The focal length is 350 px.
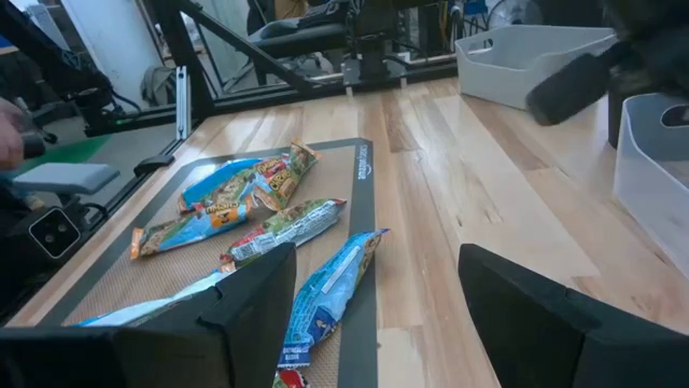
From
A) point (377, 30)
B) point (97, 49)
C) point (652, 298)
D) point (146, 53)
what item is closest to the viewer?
point (652, 298)

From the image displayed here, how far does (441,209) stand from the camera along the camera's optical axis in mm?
343

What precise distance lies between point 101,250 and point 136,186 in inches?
5.97

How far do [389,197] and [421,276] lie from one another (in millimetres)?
118

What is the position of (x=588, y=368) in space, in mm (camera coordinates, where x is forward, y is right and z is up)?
(58, 40, -29)

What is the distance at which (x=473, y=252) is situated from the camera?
99 mm

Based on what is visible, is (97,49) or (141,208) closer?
(141,208)

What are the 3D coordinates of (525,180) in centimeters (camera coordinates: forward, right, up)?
(36.0, 18.6, 1.7)

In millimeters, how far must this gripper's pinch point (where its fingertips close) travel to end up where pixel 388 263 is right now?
190

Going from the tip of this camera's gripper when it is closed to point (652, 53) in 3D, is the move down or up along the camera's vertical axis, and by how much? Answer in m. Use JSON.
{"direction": "up", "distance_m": 0.100}

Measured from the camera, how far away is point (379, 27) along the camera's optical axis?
630mm

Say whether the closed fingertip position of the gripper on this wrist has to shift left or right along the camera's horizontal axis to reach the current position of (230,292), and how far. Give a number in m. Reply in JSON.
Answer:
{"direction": "left", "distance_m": 0.034}

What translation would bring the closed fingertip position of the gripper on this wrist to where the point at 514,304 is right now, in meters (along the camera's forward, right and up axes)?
(-0.031, 0.027, -0.006)

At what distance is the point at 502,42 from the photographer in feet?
2.016

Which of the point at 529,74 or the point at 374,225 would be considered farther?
the point at 529,74

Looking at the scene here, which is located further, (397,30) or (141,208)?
(397,30)

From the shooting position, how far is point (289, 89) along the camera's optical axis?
737 mm

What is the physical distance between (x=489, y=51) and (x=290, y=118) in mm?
374

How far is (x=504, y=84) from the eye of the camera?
51.1 centimetres

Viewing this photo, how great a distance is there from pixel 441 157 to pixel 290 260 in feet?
1.203

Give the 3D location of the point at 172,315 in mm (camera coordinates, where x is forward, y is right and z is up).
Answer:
(62, -31, -21)

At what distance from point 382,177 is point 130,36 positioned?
4.333 metres

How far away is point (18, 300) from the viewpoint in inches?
13.40

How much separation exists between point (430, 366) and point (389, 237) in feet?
0.417

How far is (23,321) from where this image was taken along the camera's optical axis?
30.4cm

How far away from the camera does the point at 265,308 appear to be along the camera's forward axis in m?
0.077

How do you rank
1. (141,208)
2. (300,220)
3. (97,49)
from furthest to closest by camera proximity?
1. (97,49)
2. (141,208)
3. (300,220)
